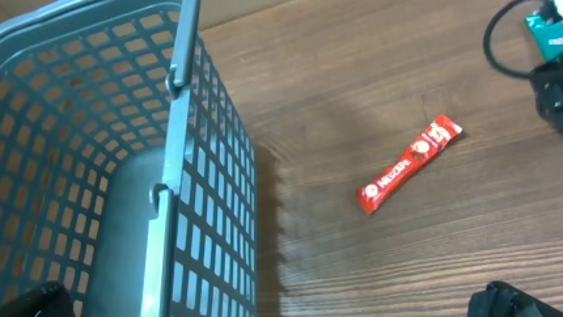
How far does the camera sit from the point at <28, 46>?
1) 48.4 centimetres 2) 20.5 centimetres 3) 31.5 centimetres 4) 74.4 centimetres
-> 1
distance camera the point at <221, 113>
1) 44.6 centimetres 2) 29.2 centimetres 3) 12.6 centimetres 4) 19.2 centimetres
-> 1
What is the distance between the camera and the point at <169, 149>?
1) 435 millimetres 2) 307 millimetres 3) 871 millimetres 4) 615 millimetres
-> 2
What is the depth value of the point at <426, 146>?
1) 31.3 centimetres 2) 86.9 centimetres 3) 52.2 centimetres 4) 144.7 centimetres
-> 3
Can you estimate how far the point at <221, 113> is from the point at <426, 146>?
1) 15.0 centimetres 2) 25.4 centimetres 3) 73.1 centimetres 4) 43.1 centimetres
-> 2
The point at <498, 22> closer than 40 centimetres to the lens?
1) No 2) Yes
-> 1
